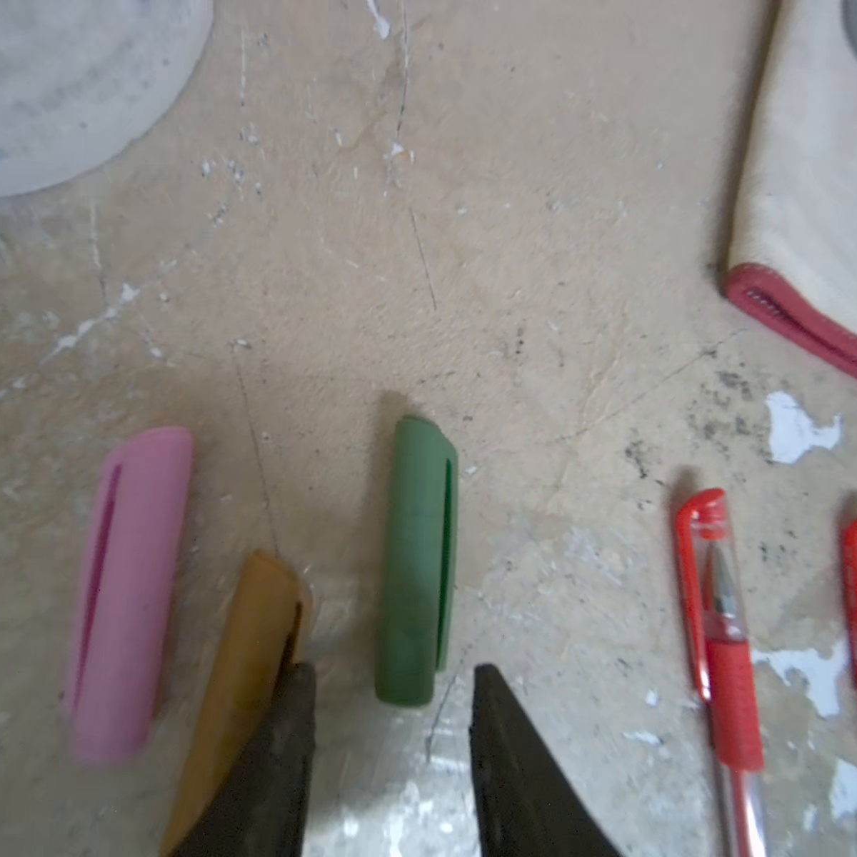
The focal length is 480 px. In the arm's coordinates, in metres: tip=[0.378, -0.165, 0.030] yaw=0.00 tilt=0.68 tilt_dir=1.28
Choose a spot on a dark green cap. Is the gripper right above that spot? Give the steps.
Dark green cap: at (416, 555)
Going straight down, the gripper lands at: (382, 689)
Offset right in the picture ≈ 0.007 m
Offset up in the picture ≈ 0.026 m
Picture right, in the arm's axes = (cos(yaw), sin(yaw)) = (cos(0.00), sin(0.00)) = (1.000, 0.000)
Picture up, in the arm's axes = (-sin(yaw), cos(yaw)) = (0.000, 1.000)
Move = offset right * picture right + offset up * picture up = 0.007 * (1.000, 0.000) + 0.026 * (0.000, 1.000) = (0.007, 0.026) m
Goal = tip + move = (0.378, -0.165) + (0.007, 0.026) = (0.385, -0.139) m
Length of the move = sqrt(0.007^2 + 0.026^2) = 0.027 m
Lined up (within 0.02 m)? 0.027 >= 0.02, so no
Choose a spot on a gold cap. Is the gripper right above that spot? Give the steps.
Gold cap: at (245, 668)
Going straight down, the gripper lands at: (382, 689)
Offset right in the picture ≈ -0.028 m
Offset up in the picture ≈ 0.006 m
Picture right, in the arm's axes = (cos(yaw), sin(yaw)) = (cos(0.00), sin(0.00)) = (1.000, 0.000)
Picture up, in the arm's axes = (-sin(yaw), cos(yaw)) = (0.000, 1.000)
Move = offset right * picture right + offset up * picture up = -0.028 * (1.000, 0.000) + 0.006 * (0.000, 1.000) = (-0.028, 0.006) m
Goal = tip + move = (0.378, -0.165) + (-0.028, 0.006) = (0.350, -0.159) m
Length of the move = sqrt((-0.028)^2 + 0.006^2) = 0.029 m
Lined up (within 0.02 m)? 0.029 >= 0.02, so no
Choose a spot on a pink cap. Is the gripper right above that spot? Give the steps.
Pink cap: at (131, 593)
Going straight down, the gripper lands at: (382, 689)
Offset right in the picture ≈ -0.049 m
Offset up in the picture ≈ 0.020 m
Picture right, in the arm's axes = (cos(yaw), sin(yaw)) = (cos(0.00), sin(0.00)) = (1.000, 0.000)
Picture up, in the arm's axes = (-sin(yaw), cos(yaw)) = (0.000, 1.000)
Move = offset right * picture right + offset up * picture up = -0.049 * (1.000, 0.000) + 0.020 * (0.000, 1.000) = (-0.049, 0.020) m
Goal = tip + move = (0.378, -0.165) + (-0.049, 0.020) = (0.329, -0.145) m
Length of the move = sqrt((-0.049)^2 + 0.020^2) = 0.053 m
Lined up (within 0.02 m)? 0.053 >= 0.02, so no
